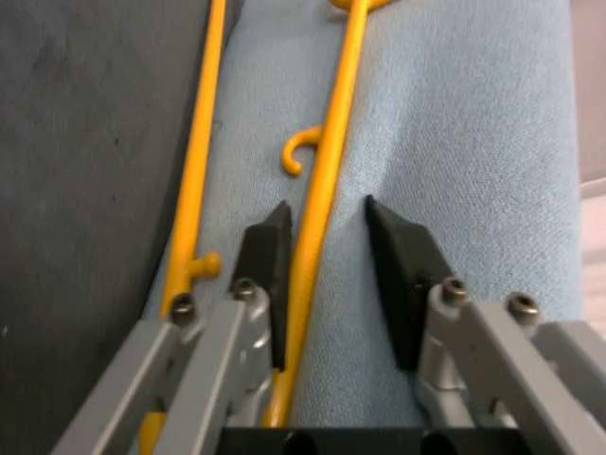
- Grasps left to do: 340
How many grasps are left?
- There are 340 grasps left to do.
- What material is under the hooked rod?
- Fabric
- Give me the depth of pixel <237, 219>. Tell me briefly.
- 6.2 inches, roughly.
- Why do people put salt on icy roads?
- To melt the ice.
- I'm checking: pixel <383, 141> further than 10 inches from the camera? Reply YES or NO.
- NO
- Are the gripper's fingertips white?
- No, they're black.
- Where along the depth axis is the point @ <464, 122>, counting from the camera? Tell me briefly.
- I'd estimate 5.7 inches.
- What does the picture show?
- A gripper with black fingertips reaches around one of two yellow-orange rods with small hooks, over light blue fabric.
